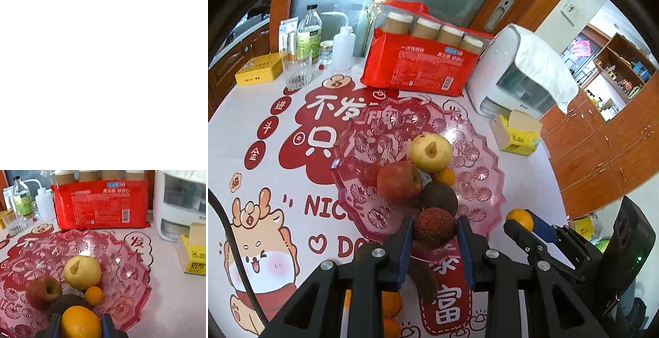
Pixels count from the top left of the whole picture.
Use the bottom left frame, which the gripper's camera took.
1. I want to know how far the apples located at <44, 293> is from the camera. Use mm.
Around 232 mm
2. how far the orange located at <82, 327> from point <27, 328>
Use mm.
Around 157 mm
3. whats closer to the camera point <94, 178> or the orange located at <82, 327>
The orange located at <82, 327>
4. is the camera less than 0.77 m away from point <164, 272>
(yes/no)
Yes
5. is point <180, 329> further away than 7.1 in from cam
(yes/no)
Yes
